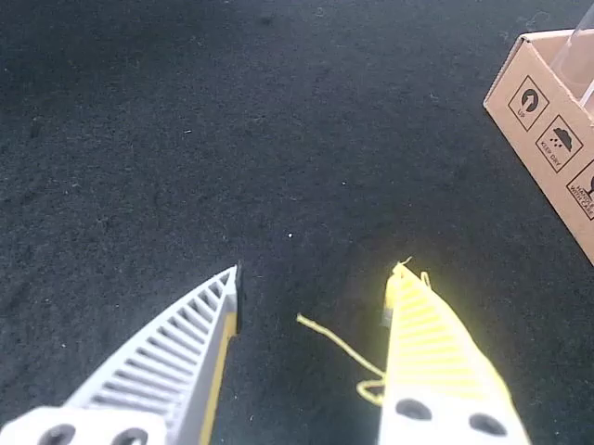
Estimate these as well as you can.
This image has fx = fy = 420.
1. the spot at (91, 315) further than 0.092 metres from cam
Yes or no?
Yes
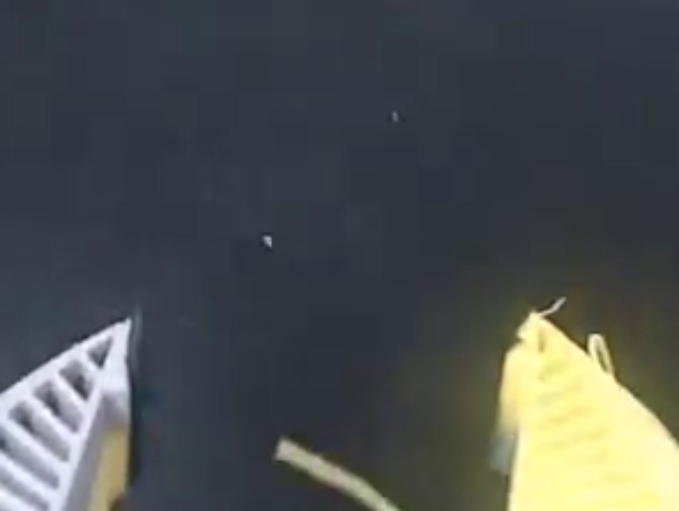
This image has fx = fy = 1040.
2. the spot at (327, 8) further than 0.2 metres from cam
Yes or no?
Yes
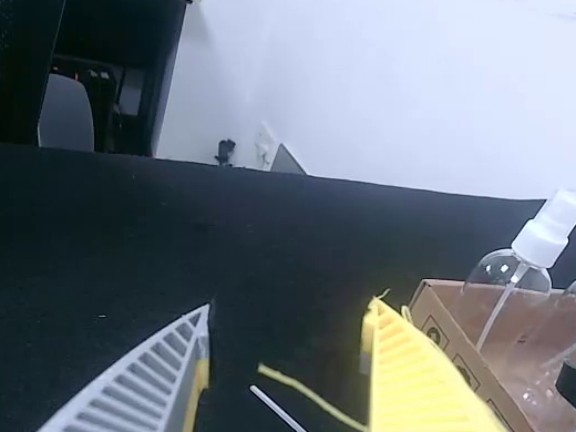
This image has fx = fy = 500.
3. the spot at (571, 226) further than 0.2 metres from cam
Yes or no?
Yes
